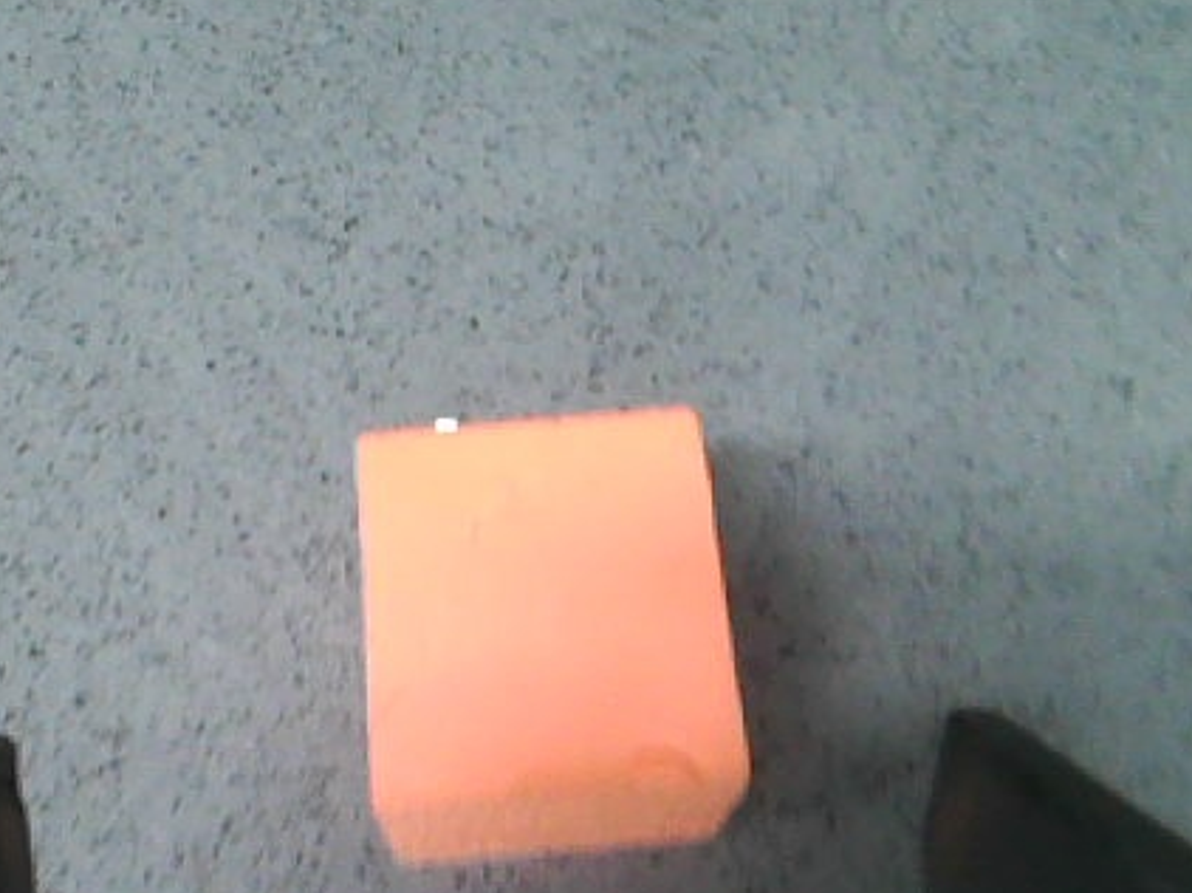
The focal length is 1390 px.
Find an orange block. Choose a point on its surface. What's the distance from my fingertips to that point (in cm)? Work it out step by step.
Where the fingertips would meet: at (509, 829), depth ≈ 11.7 cm
Orange block: at (549, 642), depth ≈ 22.2 cm
Ahead = object depth - fingertip depth = 22.2 - 11.7 = 10.5 cm
Right of the fingertips ≈ 0.9 cm
Down from the fingertips ≈ -0.1 cm
Straight-line distance = √(ahead² + right² + down²) = √(10.5² + 0.9² + (-0.1)²) = 10.5 cm
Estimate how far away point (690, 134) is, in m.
0.336
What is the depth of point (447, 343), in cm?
31.4
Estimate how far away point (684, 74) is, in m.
0.344
